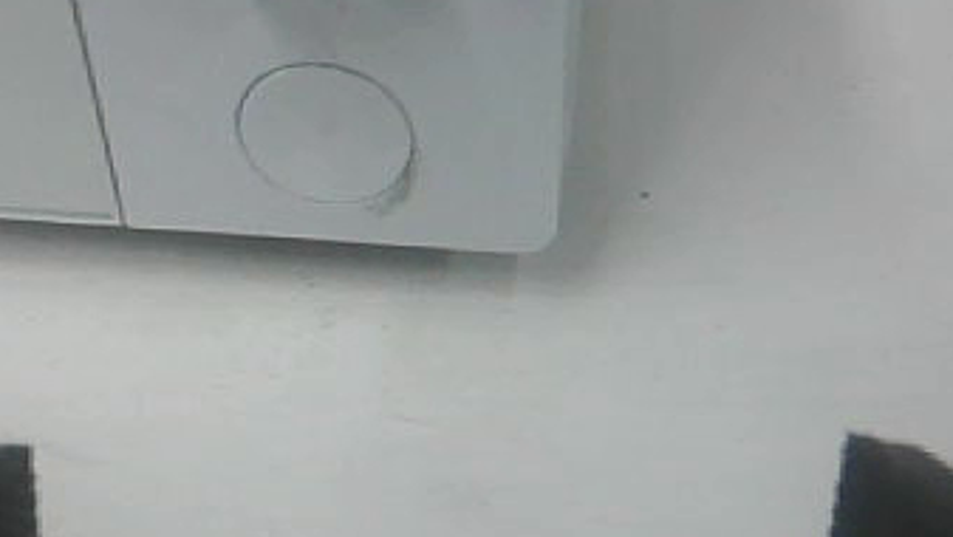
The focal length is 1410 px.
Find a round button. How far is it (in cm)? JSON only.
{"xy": [323, 128], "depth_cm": 27.8}
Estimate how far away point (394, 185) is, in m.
0.29
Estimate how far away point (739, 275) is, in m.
0.32
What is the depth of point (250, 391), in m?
0.29
